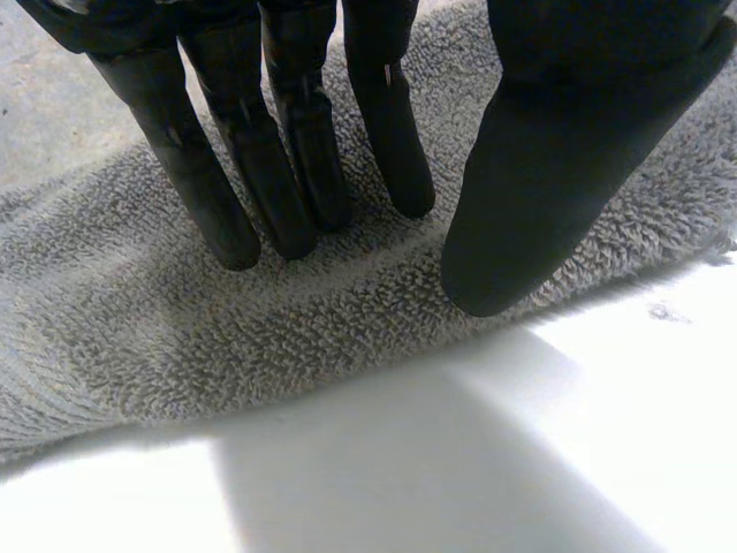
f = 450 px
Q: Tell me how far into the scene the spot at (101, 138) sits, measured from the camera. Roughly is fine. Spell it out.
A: sixty-one centimetres
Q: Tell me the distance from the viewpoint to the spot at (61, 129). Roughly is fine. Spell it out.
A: fifty-eight centimetres
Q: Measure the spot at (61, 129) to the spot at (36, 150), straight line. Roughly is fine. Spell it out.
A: four centimetres
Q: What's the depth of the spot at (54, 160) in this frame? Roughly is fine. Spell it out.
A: fifty-nine centimetres
